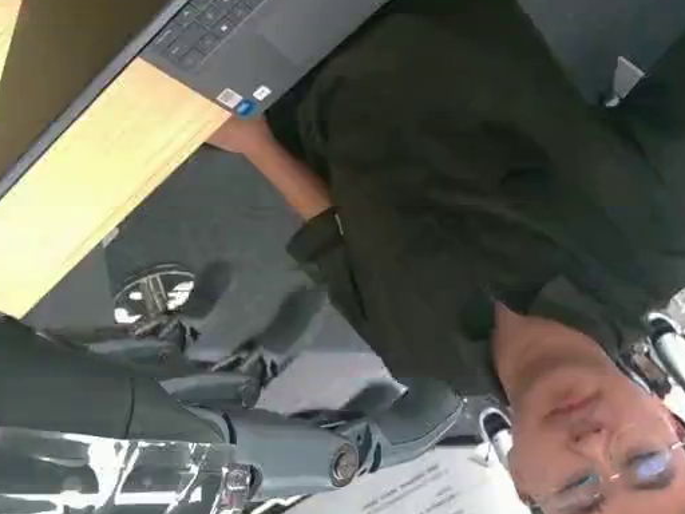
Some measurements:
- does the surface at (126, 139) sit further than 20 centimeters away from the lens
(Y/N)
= Y.
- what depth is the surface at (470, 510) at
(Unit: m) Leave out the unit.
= 6.997
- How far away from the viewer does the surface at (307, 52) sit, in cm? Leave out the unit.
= 55.2
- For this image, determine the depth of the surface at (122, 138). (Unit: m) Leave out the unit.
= 0.552
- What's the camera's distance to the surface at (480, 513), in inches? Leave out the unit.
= 274.2
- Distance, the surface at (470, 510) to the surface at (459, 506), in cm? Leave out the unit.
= 13.0
